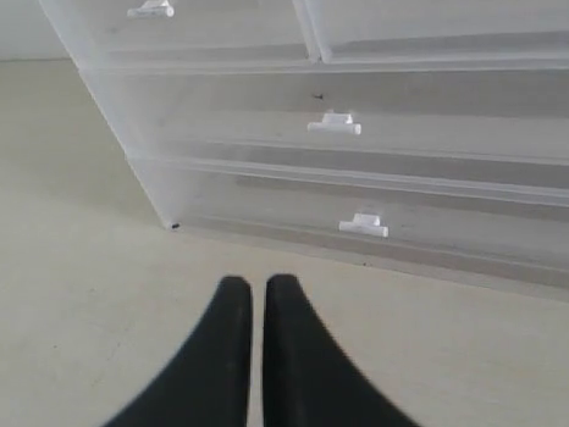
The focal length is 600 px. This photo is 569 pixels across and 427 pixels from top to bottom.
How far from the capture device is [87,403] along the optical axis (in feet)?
1.204

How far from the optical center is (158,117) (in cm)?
38.6

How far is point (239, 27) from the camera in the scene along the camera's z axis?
0.989ft

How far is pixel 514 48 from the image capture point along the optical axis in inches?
9.69

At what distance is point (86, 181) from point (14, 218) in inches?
2.81

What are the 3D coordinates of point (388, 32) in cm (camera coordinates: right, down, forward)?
(4.7, -8.2, 26.8)

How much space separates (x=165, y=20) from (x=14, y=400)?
0.832ft

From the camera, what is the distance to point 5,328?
17.20 inches

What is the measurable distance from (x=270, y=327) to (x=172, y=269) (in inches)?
13.49

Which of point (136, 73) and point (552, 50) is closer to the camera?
point (552, 50)

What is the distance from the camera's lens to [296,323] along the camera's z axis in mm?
98

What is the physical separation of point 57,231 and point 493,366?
1.186ft

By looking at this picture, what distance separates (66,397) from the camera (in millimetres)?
374

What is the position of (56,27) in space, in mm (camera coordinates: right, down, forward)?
(-139, -114, 357)

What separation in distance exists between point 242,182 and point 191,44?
0.346ft

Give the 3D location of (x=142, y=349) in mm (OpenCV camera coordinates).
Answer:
(-89, 85, 384)

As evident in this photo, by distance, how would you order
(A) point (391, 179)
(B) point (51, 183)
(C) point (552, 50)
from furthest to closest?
(B) point (51, 183) → (A) point (391, 179) → (C) point (552, 50)

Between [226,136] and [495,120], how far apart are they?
161 millimetres

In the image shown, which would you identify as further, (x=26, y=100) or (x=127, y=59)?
(x=26, y=100)

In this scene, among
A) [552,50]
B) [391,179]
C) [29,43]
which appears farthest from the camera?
[29,43]

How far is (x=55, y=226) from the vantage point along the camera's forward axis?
0.517 metres

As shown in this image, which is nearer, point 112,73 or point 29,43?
point 112,73

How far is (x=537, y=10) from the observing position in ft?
0.762
